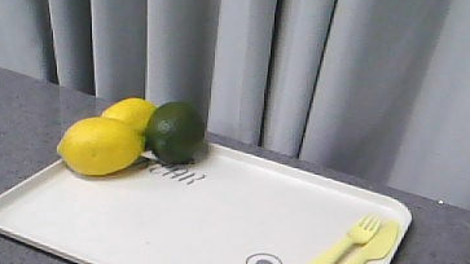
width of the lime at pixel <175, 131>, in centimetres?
6.8 centimetres
